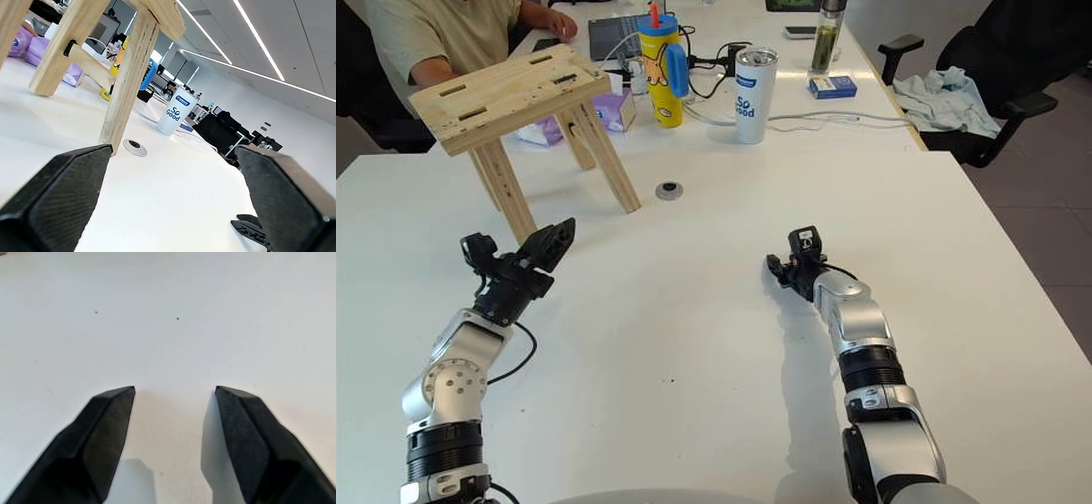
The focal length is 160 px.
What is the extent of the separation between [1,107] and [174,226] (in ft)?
0.948

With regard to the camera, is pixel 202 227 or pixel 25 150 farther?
pixel 202 227

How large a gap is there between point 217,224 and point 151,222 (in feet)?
0.502

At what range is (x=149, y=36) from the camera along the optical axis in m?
0.215

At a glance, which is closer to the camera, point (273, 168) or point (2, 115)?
point (273, 168)

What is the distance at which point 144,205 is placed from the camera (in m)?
0.216

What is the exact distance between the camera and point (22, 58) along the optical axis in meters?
0.405

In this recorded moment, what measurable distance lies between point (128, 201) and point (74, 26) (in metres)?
0.277

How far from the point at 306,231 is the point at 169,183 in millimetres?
274

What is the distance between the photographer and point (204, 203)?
12.69 inches

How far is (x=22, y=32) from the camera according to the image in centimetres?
38.4

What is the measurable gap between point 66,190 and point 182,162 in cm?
41.2

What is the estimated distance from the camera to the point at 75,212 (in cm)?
6.1

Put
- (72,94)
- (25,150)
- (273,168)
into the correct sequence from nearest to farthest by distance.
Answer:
1. (273,168)
2. (25,150)
3. (72,94)

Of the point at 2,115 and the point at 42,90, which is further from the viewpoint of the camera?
the point at 42,90

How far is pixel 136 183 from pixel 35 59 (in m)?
0.403

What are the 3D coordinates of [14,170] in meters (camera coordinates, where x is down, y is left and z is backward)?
(0.045, 0.153, -0.161)

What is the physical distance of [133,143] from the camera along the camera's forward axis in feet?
1.202

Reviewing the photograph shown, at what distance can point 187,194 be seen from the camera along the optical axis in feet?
1.023

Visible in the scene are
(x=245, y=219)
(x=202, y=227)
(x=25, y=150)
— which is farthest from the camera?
(x=245, y=219)

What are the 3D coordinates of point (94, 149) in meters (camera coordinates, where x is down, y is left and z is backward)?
(0.011, 0.034, -0.075)

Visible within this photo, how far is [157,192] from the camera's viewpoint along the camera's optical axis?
0.848 feet

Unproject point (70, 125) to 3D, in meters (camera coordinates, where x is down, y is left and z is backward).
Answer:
(-0.001, 0.169, -0.288)
